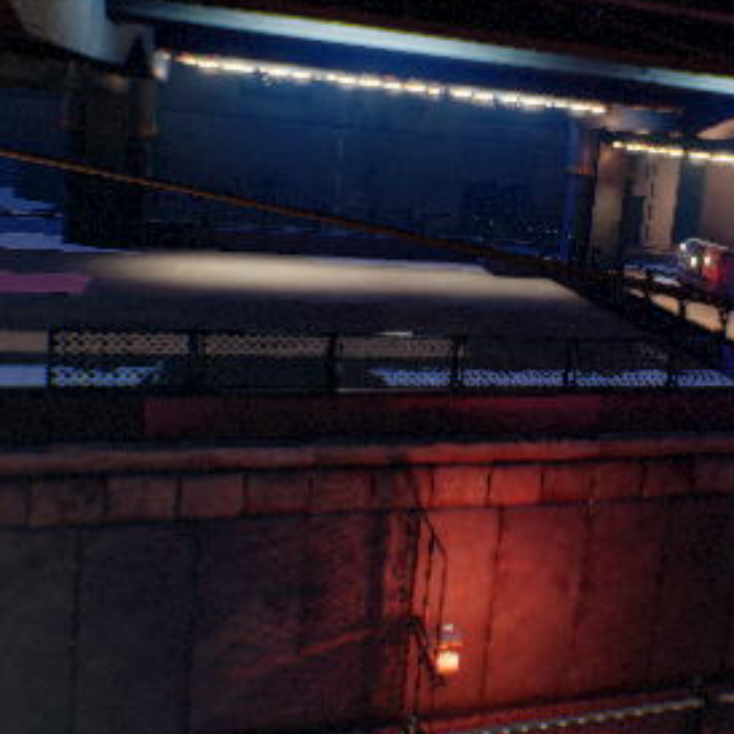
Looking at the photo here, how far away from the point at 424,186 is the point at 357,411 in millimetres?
34019

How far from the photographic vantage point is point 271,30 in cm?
1539

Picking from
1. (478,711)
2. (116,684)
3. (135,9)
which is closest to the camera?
(135,9)

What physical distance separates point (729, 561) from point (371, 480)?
899cm

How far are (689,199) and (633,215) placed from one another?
8901 mm

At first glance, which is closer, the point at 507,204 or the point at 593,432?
the point at 593,432

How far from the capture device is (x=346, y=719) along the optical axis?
19.3 meters

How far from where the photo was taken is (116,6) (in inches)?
588

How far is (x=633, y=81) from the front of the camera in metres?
16.7

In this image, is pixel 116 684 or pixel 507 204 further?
pixel 507 204

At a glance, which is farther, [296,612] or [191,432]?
[296,612]

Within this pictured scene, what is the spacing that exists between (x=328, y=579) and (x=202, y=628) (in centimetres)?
245

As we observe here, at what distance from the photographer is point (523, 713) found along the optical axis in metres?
19.8

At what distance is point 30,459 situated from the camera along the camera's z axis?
16.4 metres

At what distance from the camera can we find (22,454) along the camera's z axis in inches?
643

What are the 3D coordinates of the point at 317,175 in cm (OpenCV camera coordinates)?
(-254, -1086, 4800)

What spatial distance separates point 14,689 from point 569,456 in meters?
11.1

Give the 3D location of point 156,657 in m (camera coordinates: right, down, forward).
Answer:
(-3.73, 5.29, 18.12)

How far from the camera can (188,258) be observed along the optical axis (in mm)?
35518

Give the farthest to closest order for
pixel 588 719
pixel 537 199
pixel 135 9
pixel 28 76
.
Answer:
pixel 537 199 → pixel 28 76 → pixel 135 9 → pixel 588 719

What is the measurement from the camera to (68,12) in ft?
37.2

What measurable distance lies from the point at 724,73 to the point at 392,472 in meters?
9.91

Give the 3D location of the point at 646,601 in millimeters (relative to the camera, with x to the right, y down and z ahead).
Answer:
(6502, 5277, 19776)
